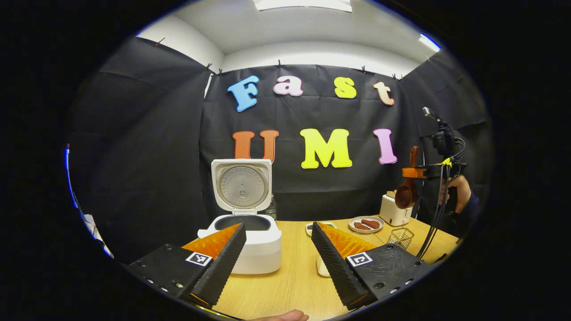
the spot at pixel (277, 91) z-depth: 93 cm
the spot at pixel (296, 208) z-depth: 86 cm
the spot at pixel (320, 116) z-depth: 90 cm
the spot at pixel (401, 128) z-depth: 76 cm
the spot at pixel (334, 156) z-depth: 87 cm
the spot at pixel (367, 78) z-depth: 83 cm
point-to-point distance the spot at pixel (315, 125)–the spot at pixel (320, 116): 8 cm
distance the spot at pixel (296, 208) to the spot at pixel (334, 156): 45 cm
